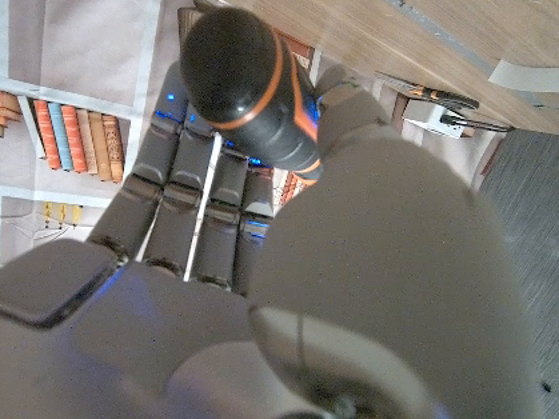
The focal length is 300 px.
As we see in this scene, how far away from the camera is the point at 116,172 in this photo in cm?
48.7

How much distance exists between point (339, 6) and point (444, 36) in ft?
0.416

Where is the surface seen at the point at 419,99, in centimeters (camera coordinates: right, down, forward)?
(31.8, -23.9, 77.5)

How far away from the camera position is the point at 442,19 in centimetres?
35.4

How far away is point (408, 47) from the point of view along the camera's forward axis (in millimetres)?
462

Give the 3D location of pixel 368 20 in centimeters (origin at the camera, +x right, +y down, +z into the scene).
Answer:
(10.9, -22.2, 40.9)

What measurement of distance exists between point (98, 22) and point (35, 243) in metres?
0.363

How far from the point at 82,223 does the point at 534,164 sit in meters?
1.936

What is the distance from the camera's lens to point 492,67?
450 millimetres

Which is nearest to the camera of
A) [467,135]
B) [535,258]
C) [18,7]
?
[18,7]

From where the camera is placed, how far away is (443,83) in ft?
1.940

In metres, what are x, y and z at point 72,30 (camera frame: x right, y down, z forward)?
(-0.302, -0.243, 0.388)

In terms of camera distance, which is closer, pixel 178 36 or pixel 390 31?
pixel 390 31

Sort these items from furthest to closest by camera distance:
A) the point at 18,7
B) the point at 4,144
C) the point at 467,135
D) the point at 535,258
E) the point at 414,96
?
1. the point at 535,258
2. the point at 467,135
3. the point at 414,96
4. the point at 4,144
5. the point at 18,7

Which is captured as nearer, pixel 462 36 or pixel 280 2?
pixel 462 36

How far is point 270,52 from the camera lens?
0.292 ft

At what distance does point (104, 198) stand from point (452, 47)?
1.840ft

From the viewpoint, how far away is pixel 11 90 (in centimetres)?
37.5

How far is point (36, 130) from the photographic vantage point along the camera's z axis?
0.408m

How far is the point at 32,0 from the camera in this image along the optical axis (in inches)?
13.97

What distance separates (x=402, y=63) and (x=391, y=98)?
0.740 ft

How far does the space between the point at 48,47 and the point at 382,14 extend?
451 millimetres

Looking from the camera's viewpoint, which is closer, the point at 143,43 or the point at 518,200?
the point at 143,43
